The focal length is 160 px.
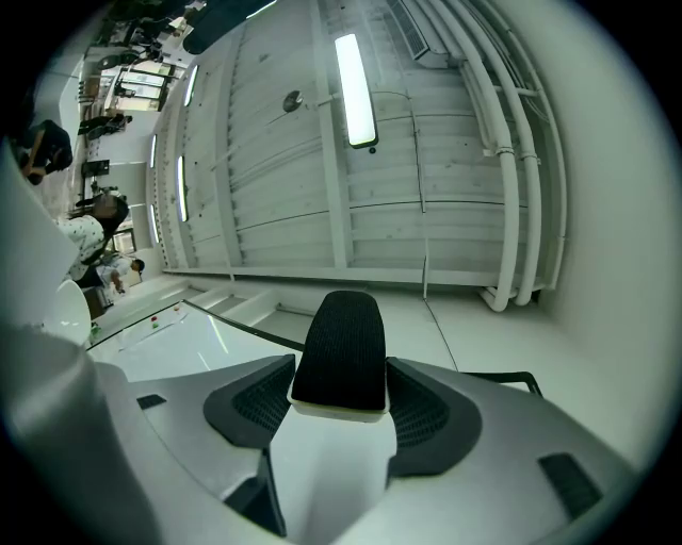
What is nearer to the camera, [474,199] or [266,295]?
[474,199]

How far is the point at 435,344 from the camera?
676 mm

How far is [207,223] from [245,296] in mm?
1722

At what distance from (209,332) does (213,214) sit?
2.681 meters

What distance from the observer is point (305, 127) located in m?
1.243

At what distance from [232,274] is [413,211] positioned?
7.517 feet

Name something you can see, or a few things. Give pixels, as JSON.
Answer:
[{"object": "eraser", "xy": [339, 346]}]

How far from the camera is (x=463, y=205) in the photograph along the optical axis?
1018 mm

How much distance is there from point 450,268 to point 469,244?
0.836 ft

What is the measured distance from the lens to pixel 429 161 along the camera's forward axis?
1005mm

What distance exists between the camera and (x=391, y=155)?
1.094 m

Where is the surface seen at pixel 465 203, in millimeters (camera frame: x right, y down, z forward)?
(958, -546, 1007)

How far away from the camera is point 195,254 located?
275.1cm

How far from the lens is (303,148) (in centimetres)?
132.5

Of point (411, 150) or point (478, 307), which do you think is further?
point (411, 150)

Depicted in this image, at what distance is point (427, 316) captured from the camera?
914mm

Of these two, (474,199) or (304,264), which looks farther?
(304,264)

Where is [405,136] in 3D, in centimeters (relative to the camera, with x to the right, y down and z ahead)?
(51.1, -109.5, 99.9)
